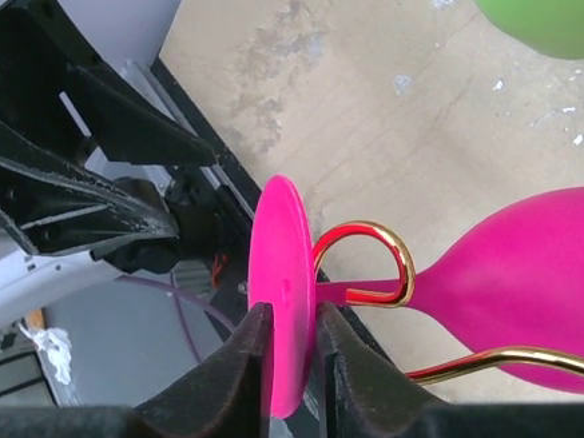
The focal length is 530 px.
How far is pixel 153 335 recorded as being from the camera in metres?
0.705

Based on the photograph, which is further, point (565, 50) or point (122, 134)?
point (122, 134)

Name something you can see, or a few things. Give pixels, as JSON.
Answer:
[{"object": "gold scroll", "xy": [398, 259]}]

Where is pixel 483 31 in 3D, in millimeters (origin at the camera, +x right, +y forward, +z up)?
(143, 399, 140)

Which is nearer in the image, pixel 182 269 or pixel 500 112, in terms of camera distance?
pixel 500 112

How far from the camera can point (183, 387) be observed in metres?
0.084

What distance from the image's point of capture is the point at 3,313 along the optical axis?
500 millimetres

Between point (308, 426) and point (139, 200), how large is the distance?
345mm

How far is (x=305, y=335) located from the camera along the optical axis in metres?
0.139

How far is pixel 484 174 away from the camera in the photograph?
1.306ft

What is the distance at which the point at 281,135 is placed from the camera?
1.798 feet

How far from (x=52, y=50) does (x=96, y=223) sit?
0.299 ft

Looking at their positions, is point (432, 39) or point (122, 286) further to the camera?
point (122, 286)

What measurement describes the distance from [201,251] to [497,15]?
0.419 metres

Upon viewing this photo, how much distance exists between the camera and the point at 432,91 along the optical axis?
16.87 inches

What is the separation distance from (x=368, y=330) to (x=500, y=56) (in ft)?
0.824

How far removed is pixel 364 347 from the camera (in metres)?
0.103

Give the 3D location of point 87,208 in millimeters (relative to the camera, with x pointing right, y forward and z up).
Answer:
(-103, 264, 5)
